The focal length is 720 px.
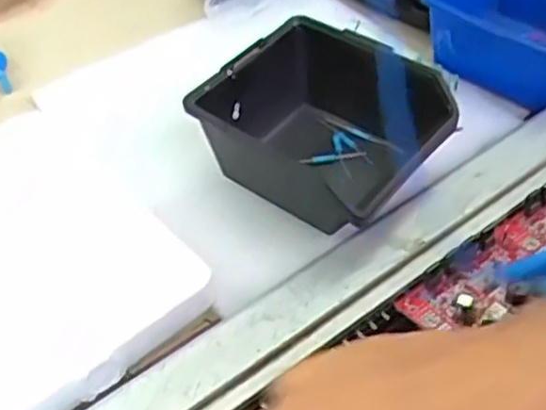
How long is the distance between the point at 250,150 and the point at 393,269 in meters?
0.11

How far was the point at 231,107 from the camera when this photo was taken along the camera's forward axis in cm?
47.2

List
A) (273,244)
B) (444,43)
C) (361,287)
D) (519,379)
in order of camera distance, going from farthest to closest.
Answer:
(444,43) → (273,244) → (361,287) → (519,379)

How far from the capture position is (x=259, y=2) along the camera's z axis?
583 millimetres

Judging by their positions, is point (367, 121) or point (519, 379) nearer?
point (519, 379)

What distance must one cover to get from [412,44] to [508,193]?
20.1 centimetres

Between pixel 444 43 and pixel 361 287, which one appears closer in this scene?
pixel 361 287

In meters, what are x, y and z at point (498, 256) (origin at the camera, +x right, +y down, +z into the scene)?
(0.134, 0.031, 0.422)

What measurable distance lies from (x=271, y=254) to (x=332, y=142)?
0.312 ft

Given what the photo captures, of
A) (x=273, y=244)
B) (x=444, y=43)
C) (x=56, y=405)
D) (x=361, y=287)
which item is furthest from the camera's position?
(x=444, y=43)

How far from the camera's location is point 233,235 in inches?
18.70

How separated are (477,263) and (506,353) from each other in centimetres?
19.1

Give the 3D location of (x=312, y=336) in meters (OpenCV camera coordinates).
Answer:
(0.021, 0.070, 0.382)

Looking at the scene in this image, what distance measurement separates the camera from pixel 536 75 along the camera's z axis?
0.53 meters

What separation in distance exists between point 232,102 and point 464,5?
19.0 centimetres

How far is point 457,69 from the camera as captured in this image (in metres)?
0.57

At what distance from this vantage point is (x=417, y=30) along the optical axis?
0.60 m

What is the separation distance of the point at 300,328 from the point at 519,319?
157 mm

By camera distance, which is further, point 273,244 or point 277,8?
point 277,8

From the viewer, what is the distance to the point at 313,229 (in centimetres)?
44.2

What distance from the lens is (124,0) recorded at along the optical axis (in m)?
0.64

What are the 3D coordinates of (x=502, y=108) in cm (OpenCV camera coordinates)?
(16.8, -7.0, 52.3)

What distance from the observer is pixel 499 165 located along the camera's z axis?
1.507ft
